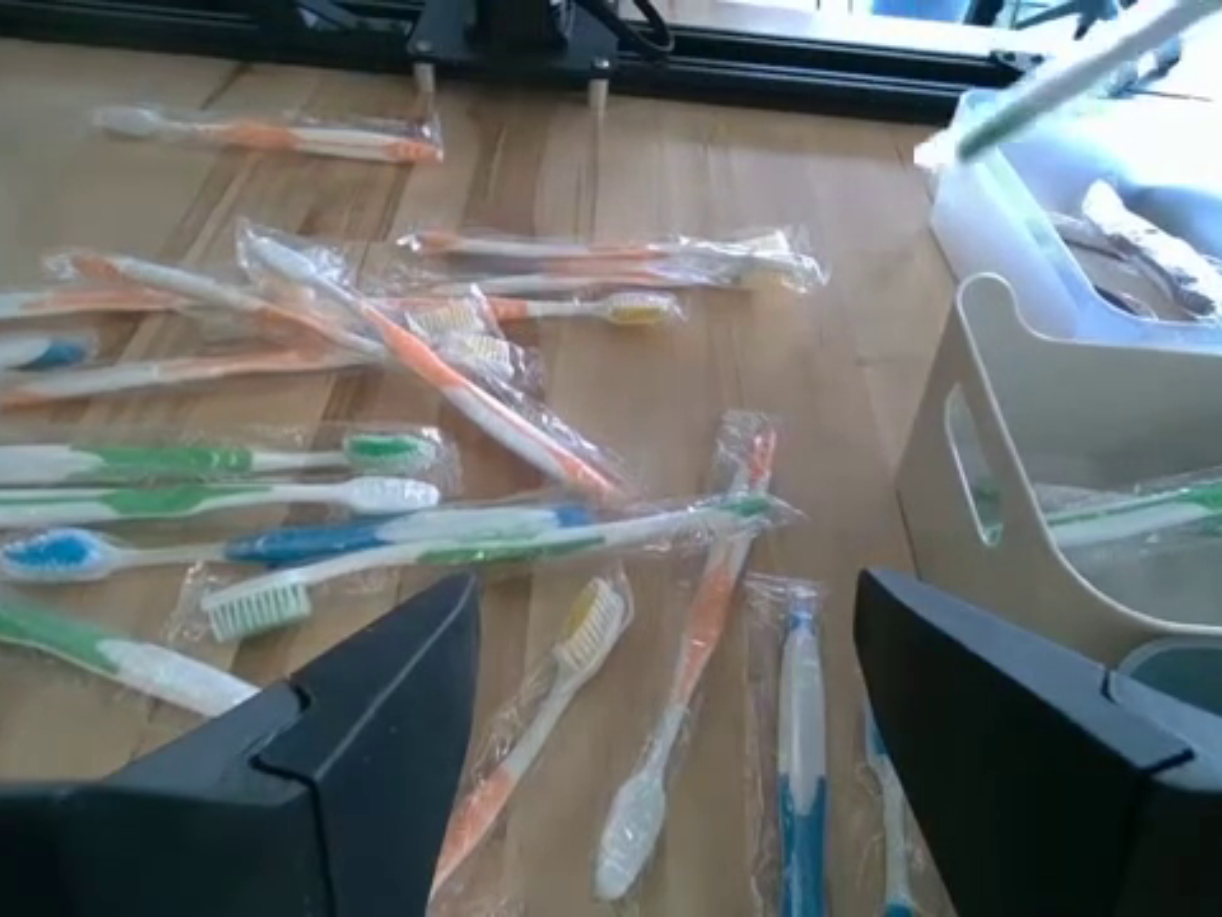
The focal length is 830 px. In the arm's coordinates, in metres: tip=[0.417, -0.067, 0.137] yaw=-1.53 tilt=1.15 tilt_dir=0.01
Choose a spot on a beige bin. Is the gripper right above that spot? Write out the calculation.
Beige bin: pixel (1088, 416)
Spot straight below the gripper: below the image
Offset right in the image ≈ 0.184 m
Offset up in the image ≈ 0.174 m
Image right, in the arm's axes = (cos(yaw), sin(yaw)) = (cos(-1.53), sin(-1.53)) = (0.041, -0.999)
Image up, in the arm's axes = (-sin(yaw), cos(yaw)) = (0.999, 0.041)
Move = offset right × image right + offset up × image up = 0.184 × (0.041, -0.999) + 0.174 × (0.999, 0.041) = (0.181, -0.177) m
New position = tip + move = (0.417, -0.067) + (0.181, -0.177) = (0.598, -0.244) m
Distance to move = √(0.181² + (-0.177)²) = 0.253 m
Lined up (within 0.02 m)? 0.253 ≥ 0.02, so no
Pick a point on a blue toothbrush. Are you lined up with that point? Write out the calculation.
Blue toothbrush: pixel (59, 556)
Spot straight below the gripper: below the image
Offset right in the image ≈ -0.169 m
Offset up in the image ≈ 0.092 m
Image right, in the arm's axes = (cos(yaw), sin(yaw)) = (cos(-1.53), sin(-1.53)) = (0.041, -0.999)
Image up, in the arm's axes = (-sin(yaw), cos(yaw)) = (0.999, 0.041)
Move = offset right × image right + offset up × image up = -0.169 × (0.041, -0.999) + 0.092 × (0.999, 0.041) = (0.085, 0.173) m
New position = tip + move = (0.417, -0.067) + (0.085, 0.173) = (0.502, 0.106) m
Distance to move = √(0.085² + 0.173²) = 0.193 m
Lined up (within 0.02 m)? 0.193 ≥ 0.02, so no
